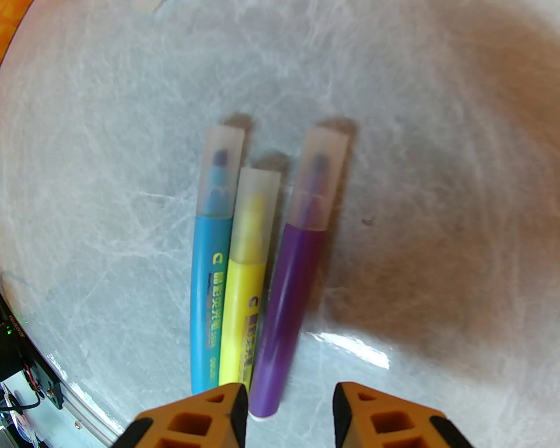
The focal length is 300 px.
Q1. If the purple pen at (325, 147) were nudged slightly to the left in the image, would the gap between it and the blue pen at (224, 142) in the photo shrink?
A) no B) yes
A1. B)

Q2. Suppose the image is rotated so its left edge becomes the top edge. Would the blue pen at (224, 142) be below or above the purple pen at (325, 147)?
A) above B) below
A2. A)

